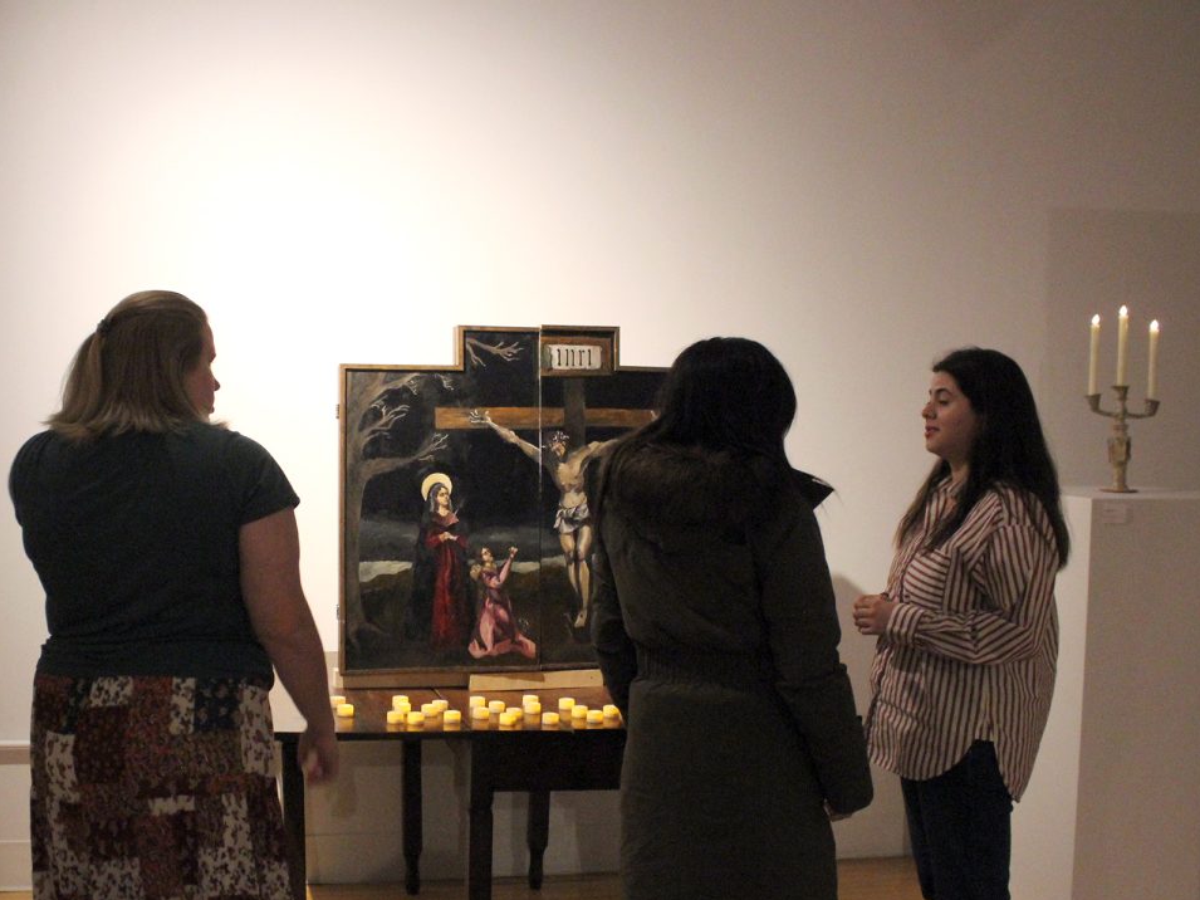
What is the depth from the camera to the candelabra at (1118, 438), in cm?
401.2
